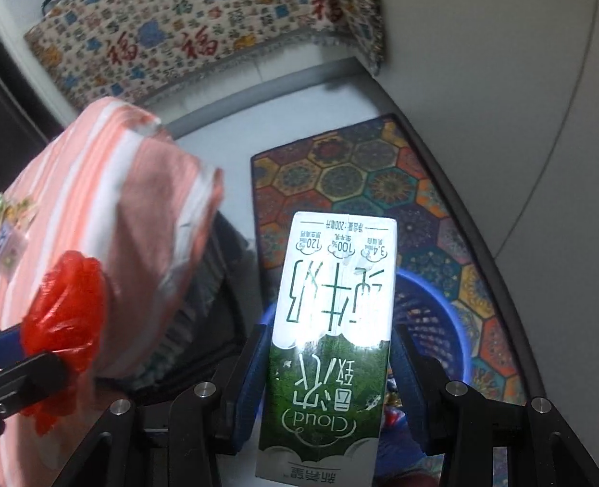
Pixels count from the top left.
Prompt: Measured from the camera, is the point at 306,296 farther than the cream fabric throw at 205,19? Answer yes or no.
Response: no

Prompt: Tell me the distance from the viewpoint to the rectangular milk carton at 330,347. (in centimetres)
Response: 10.2 centimetres

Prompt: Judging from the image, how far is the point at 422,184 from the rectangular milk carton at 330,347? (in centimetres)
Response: 65.4 centimetres

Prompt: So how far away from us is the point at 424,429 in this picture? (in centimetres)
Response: 6.2 centimetres

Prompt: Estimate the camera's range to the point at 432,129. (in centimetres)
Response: 52.5 centimetres

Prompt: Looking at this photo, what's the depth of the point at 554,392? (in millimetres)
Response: 267 millimetres

